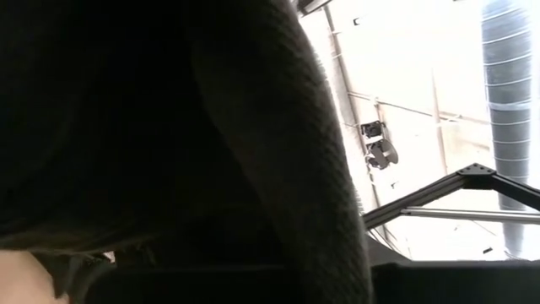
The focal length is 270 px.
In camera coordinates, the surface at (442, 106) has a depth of 2.40 meters.
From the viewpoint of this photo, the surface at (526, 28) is 1.25 meters away.
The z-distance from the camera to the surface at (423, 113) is 2.68 meters.
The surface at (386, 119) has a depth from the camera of 3.35 meters.
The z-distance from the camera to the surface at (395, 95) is 3.00 meters.
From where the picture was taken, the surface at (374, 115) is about 3.61 meters away.
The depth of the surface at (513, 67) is 1.33 meters.
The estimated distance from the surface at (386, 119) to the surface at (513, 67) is 2.03 meters.
